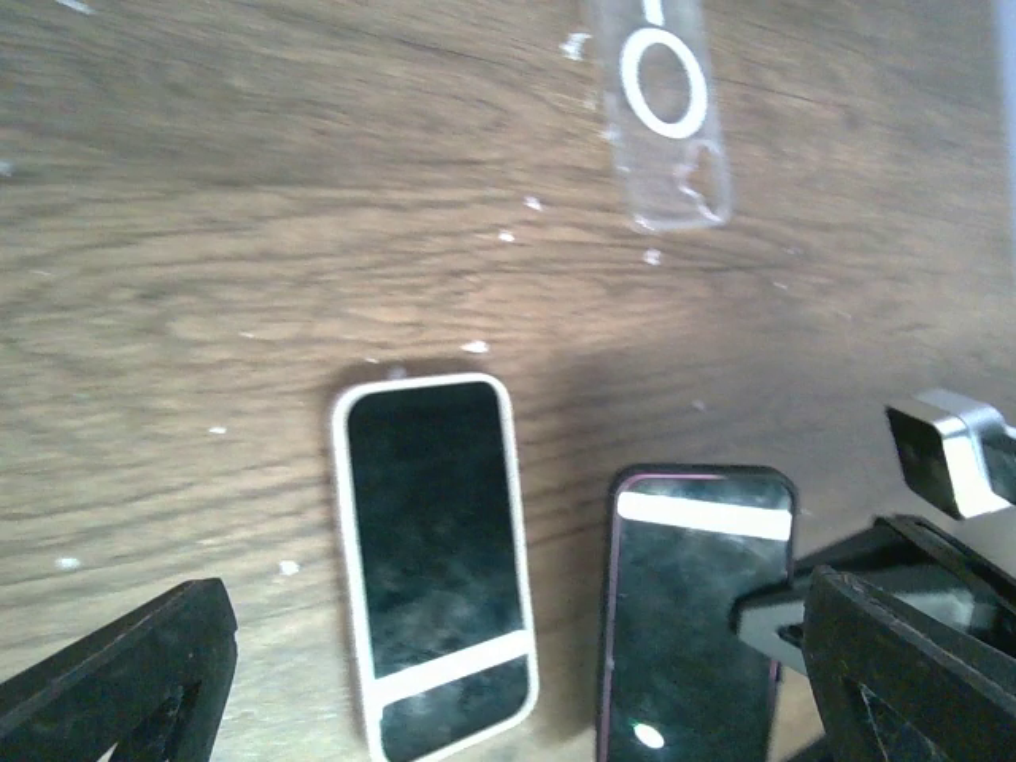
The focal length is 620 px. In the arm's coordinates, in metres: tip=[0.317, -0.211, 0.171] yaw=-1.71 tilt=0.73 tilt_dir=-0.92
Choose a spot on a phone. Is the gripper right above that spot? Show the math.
Phone: pixel (429, 492)
Going straight down, the gripper lands at: (289, 504)
Gap right in the picture ≈ 0.051 m
Gap up in the picture ≈ 0.001 m
Picture right, in the arm's axes = (cos(yaw), sin(yaw)) = (cos(-1.71), sin(-1.71)) = (-0.139, -0.990)
Picture up, in the arm's axes = (-sin(yaw), cos(yaw)) = (0.990, -0.139)
Move = gap right × picture right + gap up × picture up = 0.051 × (-0.139, -0.990) + 0.001 × (0.990, -0.139) = (-0.006, -0.051) m
New position = tip + move = (0.317, -0.211) + (-0.006, -0.051) = (0.311, -0.262) m
Distance to move = √((-0.006)² + (-0.051)²) = 0.051 m
Lined up (within 0.02 m)? 0.051 ≥ 0.02, so no
